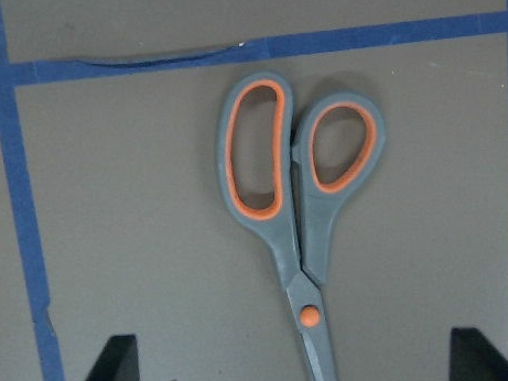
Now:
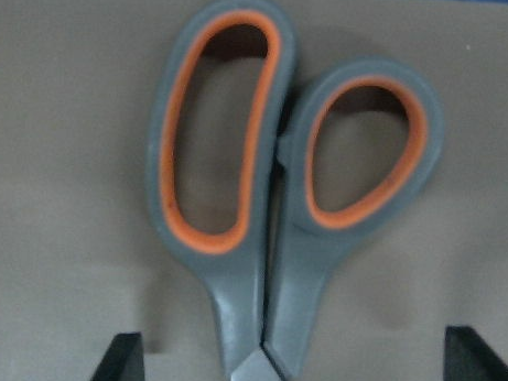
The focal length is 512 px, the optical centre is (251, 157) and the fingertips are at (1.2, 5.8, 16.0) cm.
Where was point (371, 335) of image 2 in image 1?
[365, 252]
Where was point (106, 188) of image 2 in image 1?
[194, 193]
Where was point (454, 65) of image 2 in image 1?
[386, 84]
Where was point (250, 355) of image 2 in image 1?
[295, 275]
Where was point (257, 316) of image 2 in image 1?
[296, 251]
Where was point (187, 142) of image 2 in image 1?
[237, 158]
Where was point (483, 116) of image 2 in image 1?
[408, 111]
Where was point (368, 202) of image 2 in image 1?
[349, 173]
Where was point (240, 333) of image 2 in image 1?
[288, 263]
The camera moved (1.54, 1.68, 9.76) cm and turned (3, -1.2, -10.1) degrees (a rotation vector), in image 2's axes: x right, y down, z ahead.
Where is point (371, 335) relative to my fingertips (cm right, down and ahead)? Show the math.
In image 1: (365, 252)
Lens distortion: small
Corrected for the turn = (365, 252) rotated by (-3, 1.2, 10.1) degrees = (357, 300)
Parallax in y = 300 − 335 = -35 px
Pixels from centre = 300 − 157 = 143 px
Depth = (focal length × move down − pixels from centre × move ahead) ÷ parallax = (512 × 1.68 − 143 × 9.76) ÷ (-35) = (860.16 − 1395.68) ÷ (-35) = -535.52 ÷ (-35) = 15.3 cm
Right of the camera = (x − centre x) × depth ÷ focal length = (371 − 251) × 15.3 ÷ 512 = 3.6 cm
Down from the camera = (y − centre y) × depth ÷ focal length = (335 − 157) × 15.3 ÷ 512 = 5.3 cm
Offset = (right, down, depth) − fingertips = (3.6, 5.3, 15.3) − (1.2, 5.8, 16.0) = (2.4, -0.5, -0.7) cm
Would the fingertips close on that exact spot? maybe
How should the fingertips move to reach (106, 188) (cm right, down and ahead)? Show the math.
In image 1: (194, 193)
Lens distortion: small
Corrected for the turn = (194, 193) rotated by (-3, 1.2, 10.1) degrees = (197, 210)
Parallax in x = 197 − 106 = 91 px
Pixels from centre = 197 − 251 = -54 px
Depth = (focal length × move right − pixels from centre × move ahead) ÷ parallax = (512 × 1.54 − (-54) × 9.76) ÷ 91 = (788.48 − (-527.04)) ÷ 91 = 1315.52 ÷ 91 = 14.5 cm
Right of the camera = (x − centre x) × depth ÷ focal length = (106 − 251) × 14.5 ÷ 512 = -4.1 cm
Down from the camera = (y − centre y) × depth ÷ focal length = (188 − 157) × 14.5 ÷ 512 = 0.9 cm
Offset = (right, down, depth) − fingertips = (-4.1, 0.9, 14.5) − (1.2, 5.8, 16.0) = (-5.3, -4.9, -1.5) cm
Would the fingertips close on that exact spot? no
